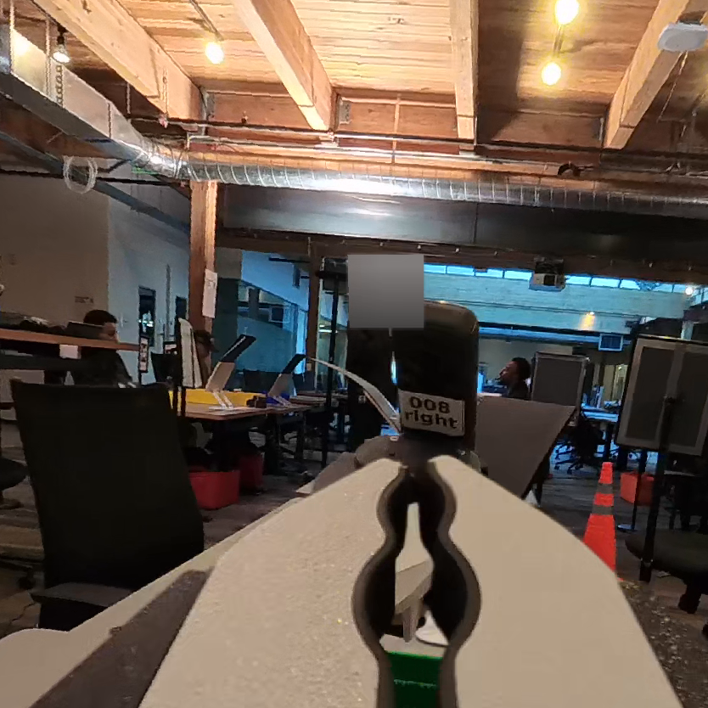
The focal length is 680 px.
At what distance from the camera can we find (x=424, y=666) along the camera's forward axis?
0.559 m

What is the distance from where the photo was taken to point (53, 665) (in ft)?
2.392

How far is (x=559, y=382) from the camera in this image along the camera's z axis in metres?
3.045

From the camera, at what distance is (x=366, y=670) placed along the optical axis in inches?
2.90

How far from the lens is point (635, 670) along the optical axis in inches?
2.80

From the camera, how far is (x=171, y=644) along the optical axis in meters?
0.080
